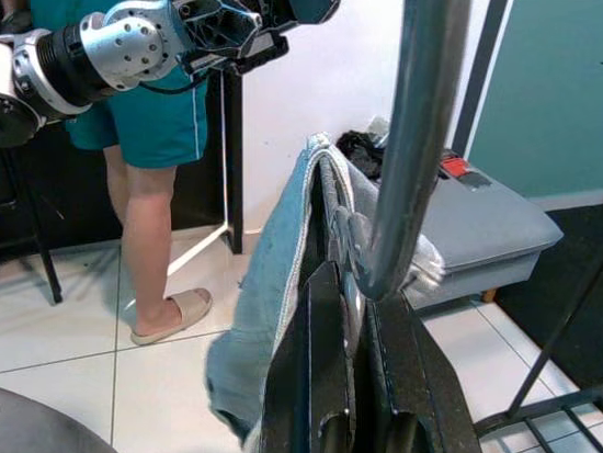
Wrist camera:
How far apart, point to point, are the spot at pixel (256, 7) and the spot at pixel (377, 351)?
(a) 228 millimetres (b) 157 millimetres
a
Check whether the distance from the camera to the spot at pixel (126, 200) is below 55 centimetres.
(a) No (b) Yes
a
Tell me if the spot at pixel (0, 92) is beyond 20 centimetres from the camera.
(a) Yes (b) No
a
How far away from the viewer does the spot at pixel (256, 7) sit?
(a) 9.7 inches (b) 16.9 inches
a
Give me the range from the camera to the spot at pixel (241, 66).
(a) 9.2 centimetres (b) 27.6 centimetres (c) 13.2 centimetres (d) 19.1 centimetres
b
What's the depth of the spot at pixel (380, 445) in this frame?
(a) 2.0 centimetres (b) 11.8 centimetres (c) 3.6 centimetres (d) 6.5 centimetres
d
